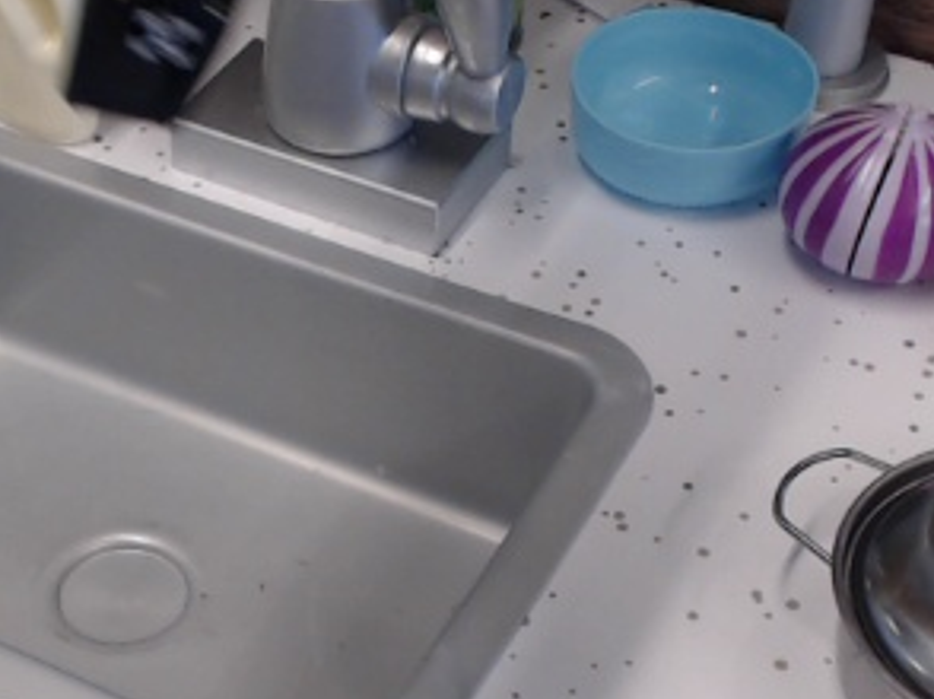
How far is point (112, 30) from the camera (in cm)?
37.6
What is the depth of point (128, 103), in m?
0.406
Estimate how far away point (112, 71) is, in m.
0.398
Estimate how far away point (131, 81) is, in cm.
40.0
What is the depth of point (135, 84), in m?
0.401
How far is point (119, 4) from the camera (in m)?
0.371
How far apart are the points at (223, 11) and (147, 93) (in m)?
0.037
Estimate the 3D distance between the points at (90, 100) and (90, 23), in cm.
2.5
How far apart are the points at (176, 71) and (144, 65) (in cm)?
0.7
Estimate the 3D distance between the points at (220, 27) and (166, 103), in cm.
3.4
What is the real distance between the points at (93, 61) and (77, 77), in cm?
0.9
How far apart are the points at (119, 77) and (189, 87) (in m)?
0.017
